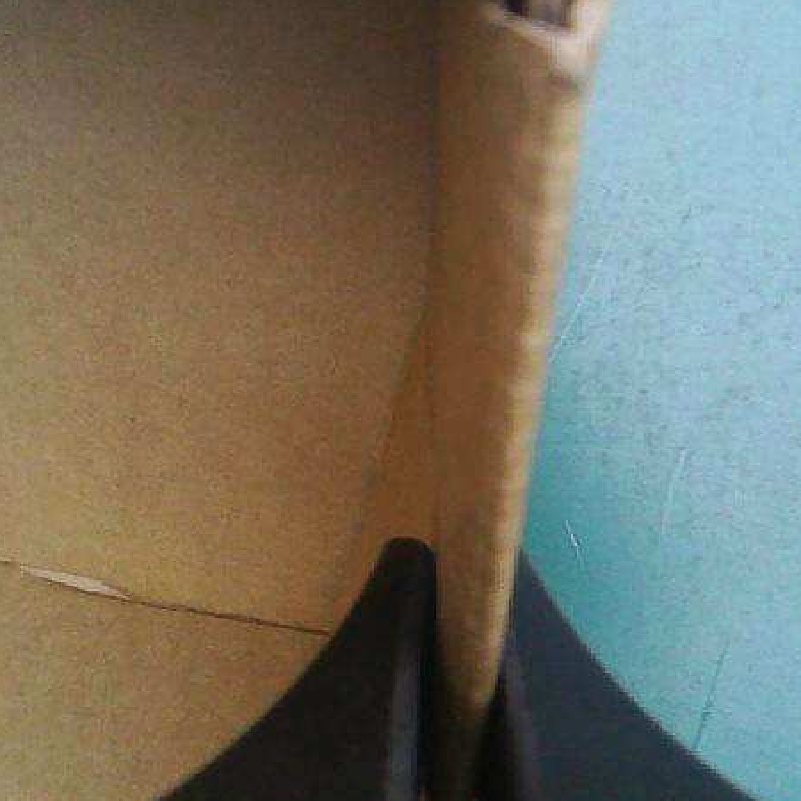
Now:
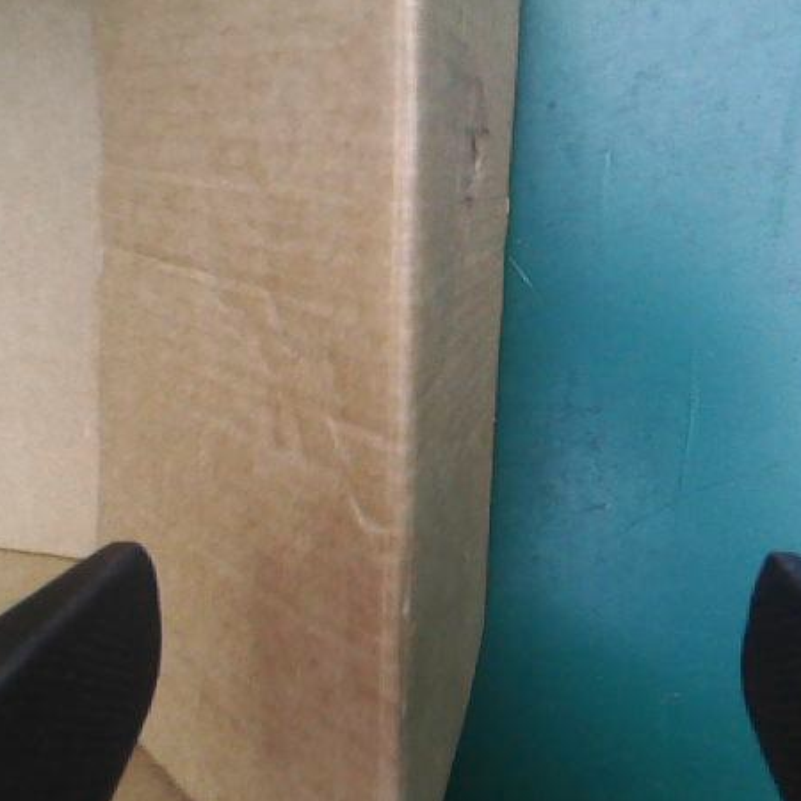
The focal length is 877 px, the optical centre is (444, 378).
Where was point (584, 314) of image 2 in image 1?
[624, 596]
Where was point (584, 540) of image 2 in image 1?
out of view
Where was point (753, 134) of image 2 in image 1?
out of view
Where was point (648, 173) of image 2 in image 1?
[717, 481]
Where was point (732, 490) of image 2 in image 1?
out of view
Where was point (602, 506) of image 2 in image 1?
hidden
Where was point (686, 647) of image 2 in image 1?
out of view
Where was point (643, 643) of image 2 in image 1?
out of view
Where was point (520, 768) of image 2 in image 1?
out of view
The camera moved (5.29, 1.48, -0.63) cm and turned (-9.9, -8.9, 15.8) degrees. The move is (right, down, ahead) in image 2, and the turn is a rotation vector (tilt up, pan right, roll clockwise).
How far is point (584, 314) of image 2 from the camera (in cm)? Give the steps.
Match in image 1: (624, 596)
Lens distortion: small
Corrected for the turn = (624, 596) rotated by (9.9, 8.9, -15.8) degrees = (799, 371)
Disparity in x = 799 - 584 = 215 px
Pixels from centre = 799 - 444 = 355 px
Depth = (focal length · move right - pixels from centre · move ahead) / disparity = (877 · 5.29 - 355 · (-0.63)) / 215 = (4639.33 - (-223.65)) / 215 = 4862.98 / 215 = 22.6 cm
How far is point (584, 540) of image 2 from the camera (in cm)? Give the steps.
Match in image 1: out of view, so can't triangulate
Depth by eye ≈ 23.8 cm
